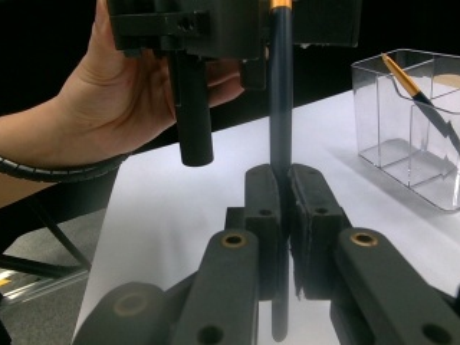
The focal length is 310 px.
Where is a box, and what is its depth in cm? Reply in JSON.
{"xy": [439, 143], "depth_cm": 22.4}
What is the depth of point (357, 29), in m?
0.142
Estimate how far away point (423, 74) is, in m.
0.274
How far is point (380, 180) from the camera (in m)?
0.301
